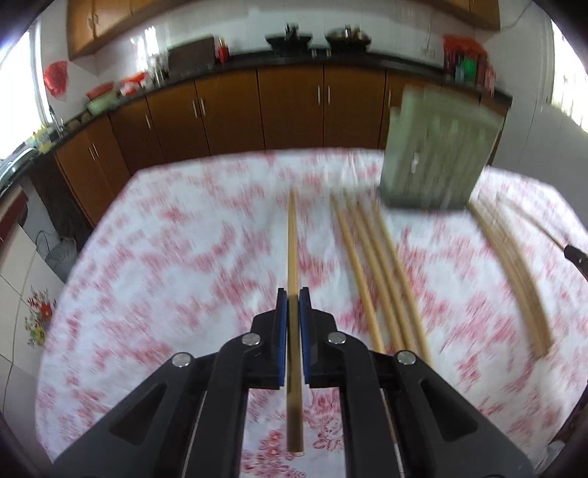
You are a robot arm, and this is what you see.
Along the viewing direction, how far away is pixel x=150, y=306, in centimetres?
The depth is 17.2cm.
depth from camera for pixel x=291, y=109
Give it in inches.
Roughly 46.0in from the viewpoint.
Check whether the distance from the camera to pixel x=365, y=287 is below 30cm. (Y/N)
Y
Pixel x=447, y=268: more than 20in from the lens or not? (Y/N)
N
